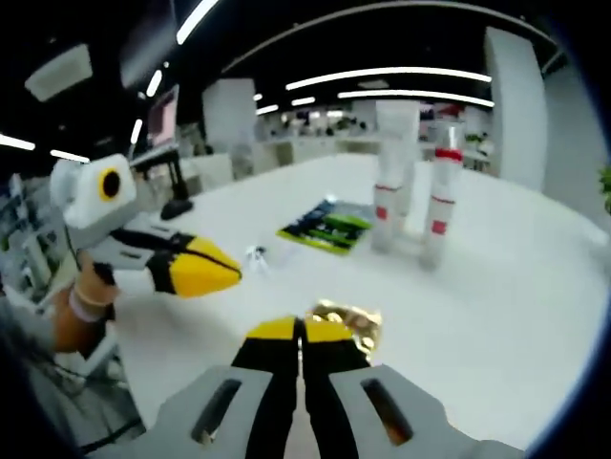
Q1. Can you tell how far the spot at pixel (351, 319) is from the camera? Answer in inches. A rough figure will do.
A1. 6 inches

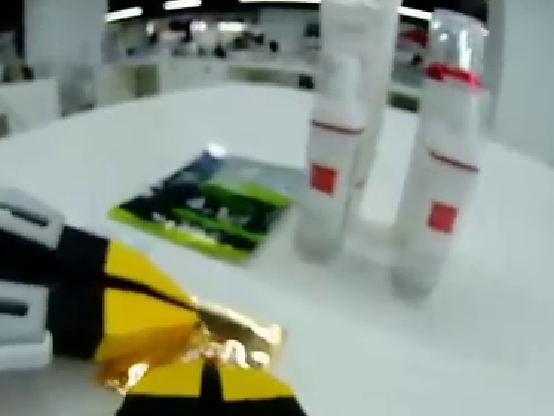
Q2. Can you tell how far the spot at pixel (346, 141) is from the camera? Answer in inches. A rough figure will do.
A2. 6 inches

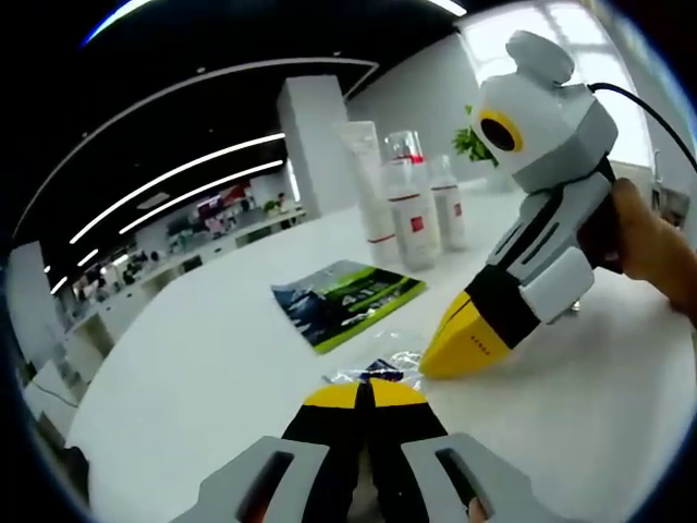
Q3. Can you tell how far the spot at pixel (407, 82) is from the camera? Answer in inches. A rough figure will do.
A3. 84 inches

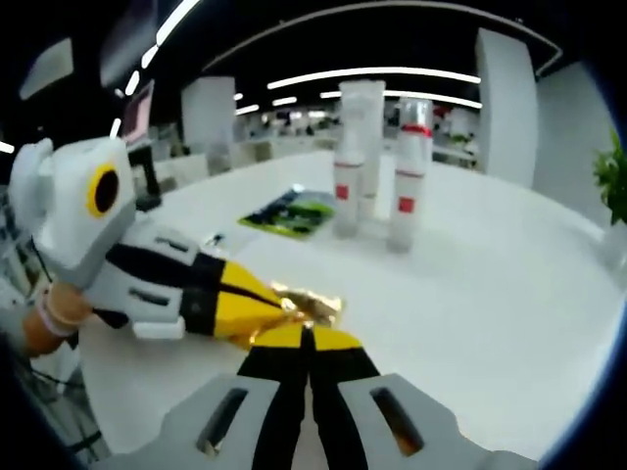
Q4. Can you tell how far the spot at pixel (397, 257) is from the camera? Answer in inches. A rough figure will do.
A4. 8 inches

